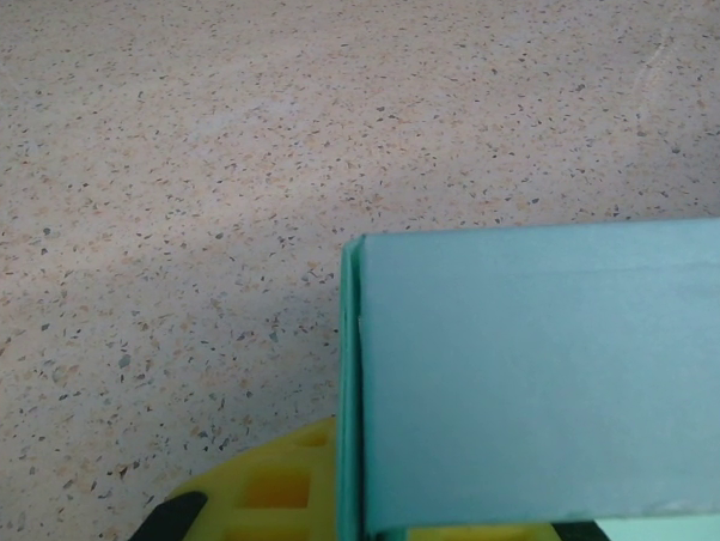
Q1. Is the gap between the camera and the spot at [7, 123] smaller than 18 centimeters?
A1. No.

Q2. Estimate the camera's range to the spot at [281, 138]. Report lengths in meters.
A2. 0.237 meters.

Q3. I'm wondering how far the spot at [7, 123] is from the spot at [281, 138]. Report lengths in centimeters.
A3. 15.7 centimeters.

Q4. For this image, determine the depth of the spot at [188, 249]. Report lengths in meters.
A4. 0.198 meters.

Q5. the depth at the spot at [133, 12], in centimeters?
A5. 32.6 centimeters.

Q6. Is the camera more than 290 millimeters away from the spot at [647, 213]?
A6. No.

